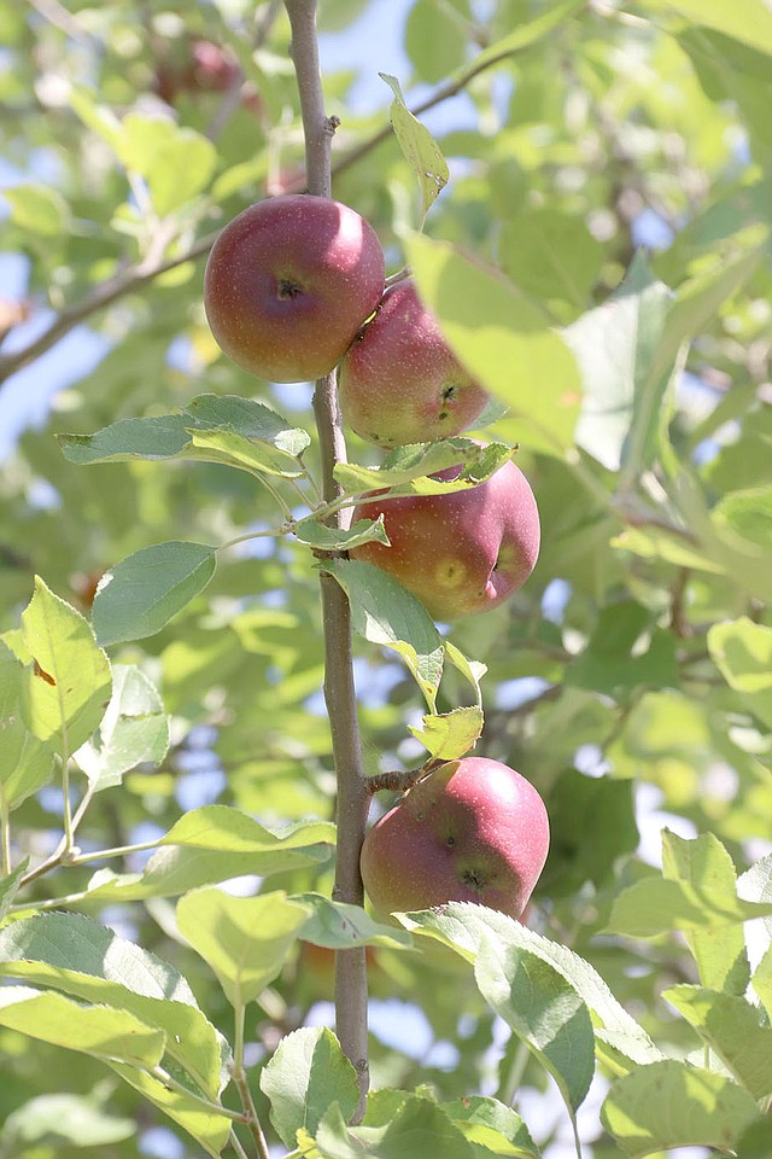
Input: Hey, how wide's the ripe red apple located at <460, 842>? Tell me briefly.
Output: It measures about 0.070 m.
Input: how far between the apple cluster located at <436, 542> and the green leaf located at <563, 960>
Tell me briefly.
Output: roughly 0.157 m
Input: What size is the green leaf located at <563, 960> along its longest edge? Tell me briefly.
Output: Somewhere around 0.095 m.
Input: Which is greater in size, the apple cluster located at <436, 542> or the apple stem located at <401, 778>? Tell me briefly.
Output: The apple cluster, by longest dimension.
